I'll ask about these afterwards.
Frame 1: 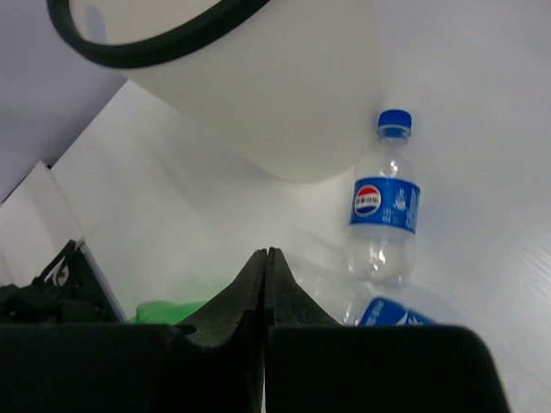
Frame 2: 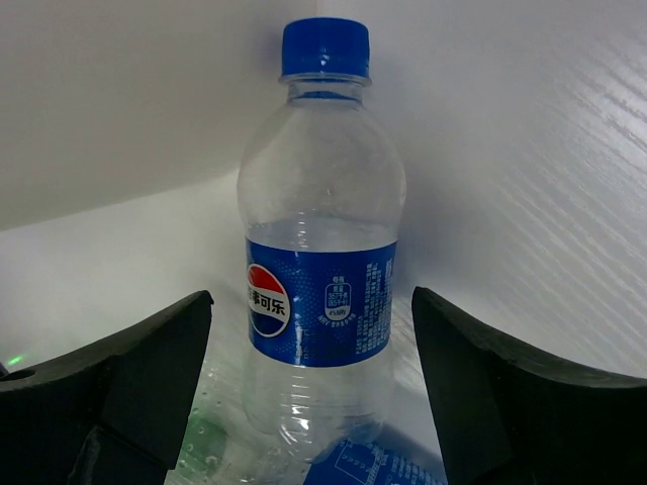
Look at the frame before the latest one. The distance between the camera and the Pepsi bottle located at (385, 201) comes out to 30.9 cm.
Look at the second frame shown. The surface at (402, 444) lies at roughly 19.3 cm from the camera.
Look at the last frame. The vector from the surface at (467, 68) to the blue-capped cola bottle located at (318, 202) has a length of 7.5 cm.
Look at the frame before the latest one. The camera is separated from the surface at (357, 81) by 30.4 cm.
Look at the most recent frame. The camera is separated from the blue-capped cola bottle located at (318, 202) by 13.0 cm.
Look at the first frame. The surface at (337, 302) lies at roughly 35.2 cm from the camera.
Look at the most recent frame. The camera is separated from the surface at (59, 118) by 23.5 cm.
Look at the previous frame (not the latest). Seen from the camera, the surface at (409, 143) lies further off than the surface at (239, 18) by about 19.2 cm.
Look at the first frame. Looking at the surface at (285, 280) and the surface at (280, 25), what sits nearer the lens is the surface at (285, 280).
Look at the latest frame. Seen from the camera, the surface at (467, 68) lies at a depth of 14.4 cm.
